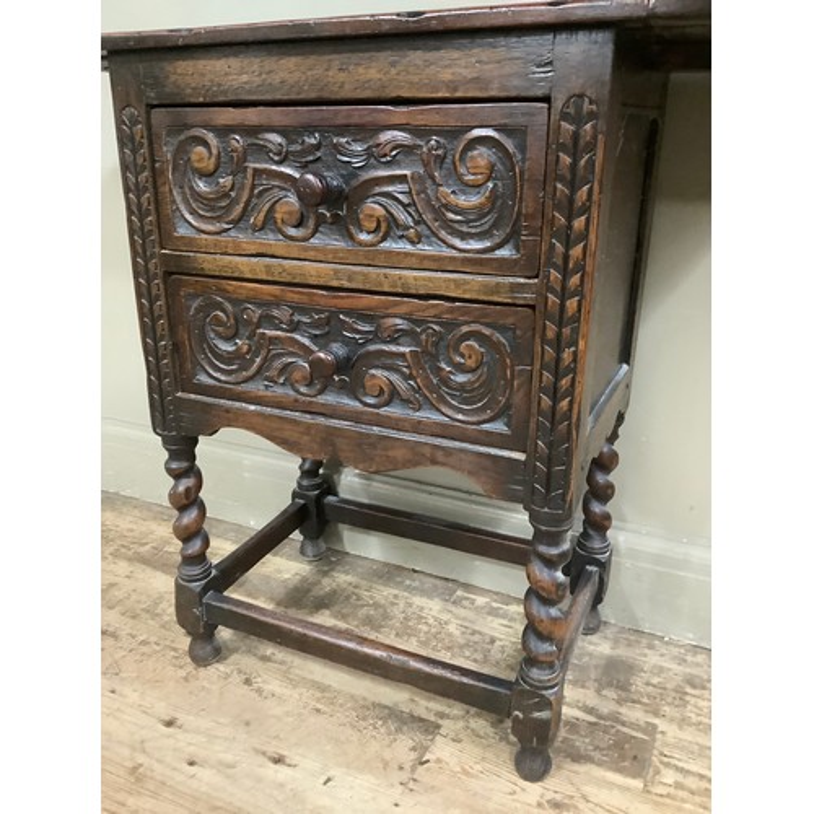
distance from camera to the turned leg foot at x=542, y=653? Roughly 1.140 metres.
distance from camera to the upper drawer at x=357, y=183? Roughly 1.053 metres.
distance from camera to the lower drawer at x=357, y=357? Roughly 1.115 metres.
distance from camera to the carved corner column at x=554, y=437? Roughly 1.049 metres.
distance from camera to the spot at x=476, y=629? Roughly 1.432 metres.
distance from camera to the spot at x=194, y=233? Roughly 1.150 metres.
